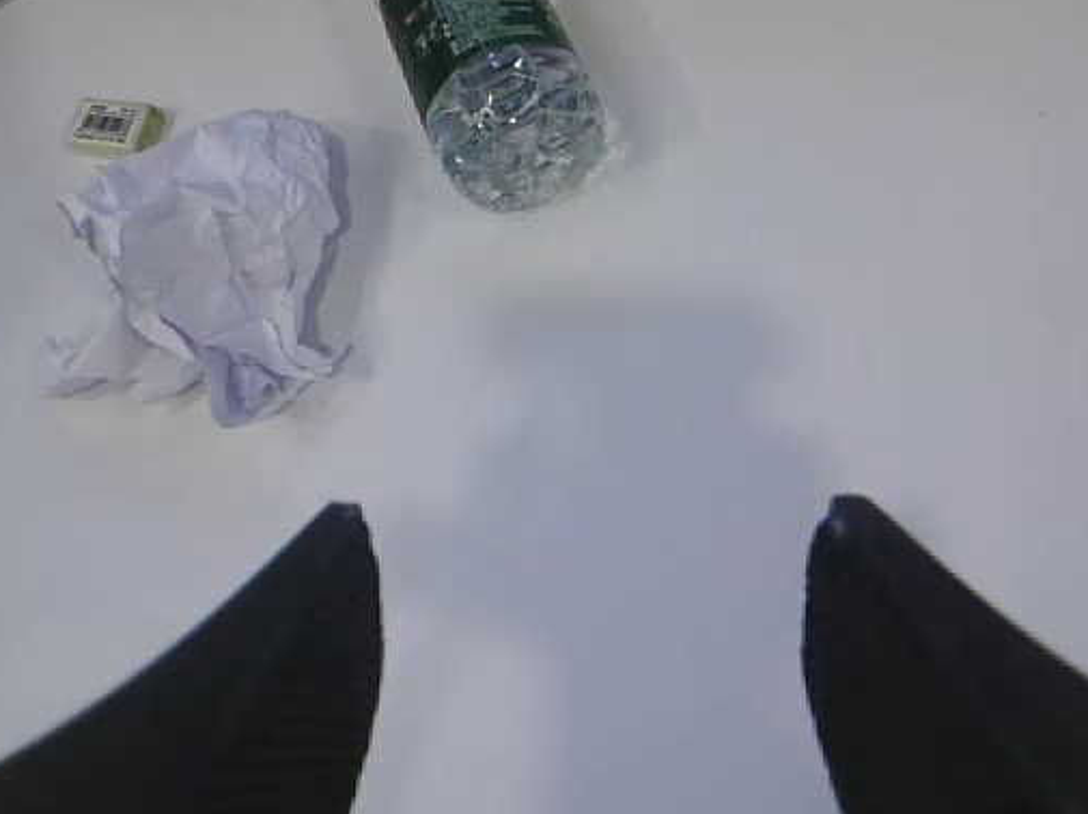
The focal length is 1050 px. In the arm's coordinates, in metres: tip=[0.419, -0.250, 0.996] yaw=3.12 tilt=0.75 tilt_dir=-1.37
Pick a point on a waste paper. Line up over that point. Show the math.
Waste paper: at (212, 263)
Where the gripper would land: (716, 599)
Offset right in the image ≈ -0.155 m
Offset up in the image ≈ 0.109 m
Image right, in the arm's axes = (cos(yaw), sin(yaw)) = (cos(3.12), sin(3.12)) = (-1.000, 0.022)
Image up, in the arm's axes = (-sin(yaw), cos(yaw)) = (-0.022, -1.000)
Move = offset right × image right + offset up × image up = -0.155 × (-1.000, 0.022) + 0.109 × (-0.022, -1.000) = (0.153, -0.112) m
New position = tip + move = (0.419, -0.250) + (0.153, -0.112) = (0.572, -0.362) m
Distance to move = √(0.153² + (-0.112)²) = 0.190 m
Already lined up (within 0.02 m)? 0.190 ≥ 0.02, so no
